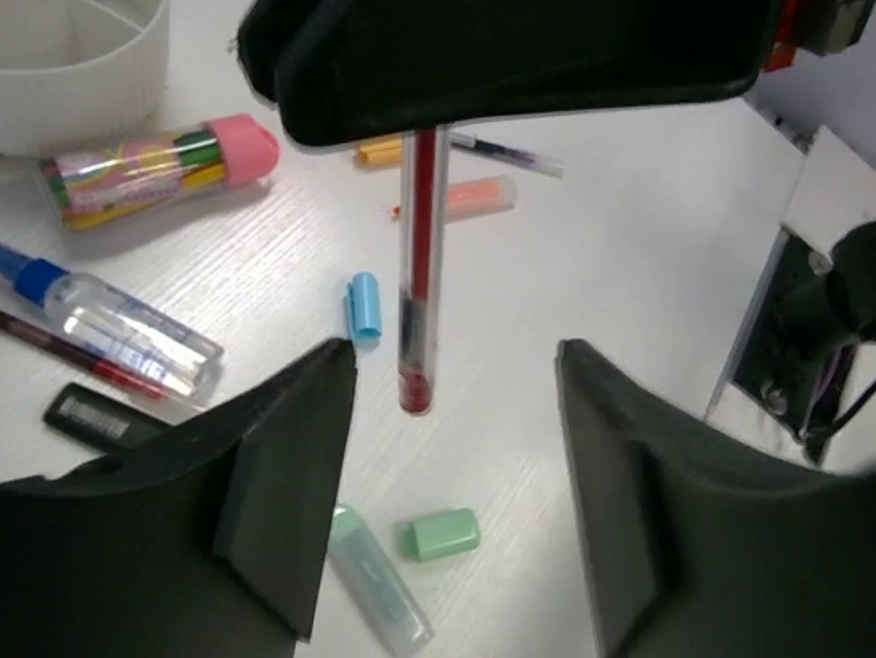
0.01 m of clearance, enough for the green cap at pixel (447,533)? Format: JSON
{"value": false}

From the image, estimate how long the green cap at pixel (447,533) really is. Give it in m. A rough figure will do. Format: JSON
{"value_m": 0.05}

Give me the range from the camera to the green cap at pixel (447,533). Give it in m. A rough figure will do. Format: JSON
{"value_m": 0.36}

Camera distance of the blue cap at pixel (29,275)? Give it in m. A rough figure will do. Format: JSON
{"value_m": 0.32}

